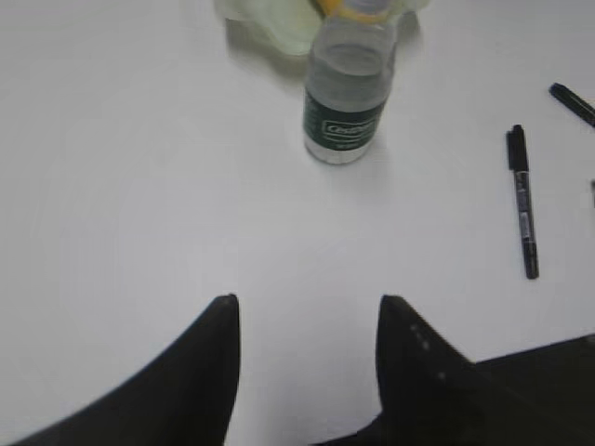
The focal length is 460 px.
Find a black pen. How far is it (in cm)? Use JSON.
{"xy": [517, 148], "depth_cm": 39.7}
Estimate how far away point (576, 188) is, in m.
0.389
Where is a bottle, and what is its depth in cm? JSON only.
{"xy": [351, 53], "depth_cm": 28.3}
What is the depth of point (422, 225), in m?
0.369
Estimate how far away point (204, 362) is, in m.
0.085
